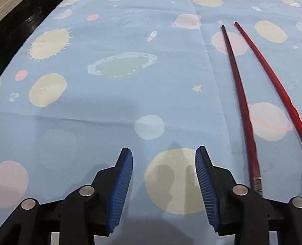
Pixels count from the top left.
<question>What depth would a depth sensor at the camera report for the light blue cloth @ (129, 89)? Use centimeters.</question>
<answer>around 19.2 cm</answer>
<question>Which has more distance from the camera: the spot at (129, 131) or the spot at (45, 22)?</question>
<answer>the spot at (45, 22)</answer>
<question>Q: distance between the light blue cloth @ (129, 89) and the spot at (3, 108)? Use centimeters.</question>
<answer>around 15.1 cm</answer>
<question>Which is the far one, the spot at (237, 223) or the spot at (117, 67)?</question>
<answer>the spot at (117, 67)</answer>
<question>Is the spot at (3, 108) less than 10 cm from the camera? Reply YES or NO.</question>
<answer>NO</answer>
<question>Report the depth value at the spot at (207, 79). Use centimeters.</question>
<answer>around 19.3 cm</answer>
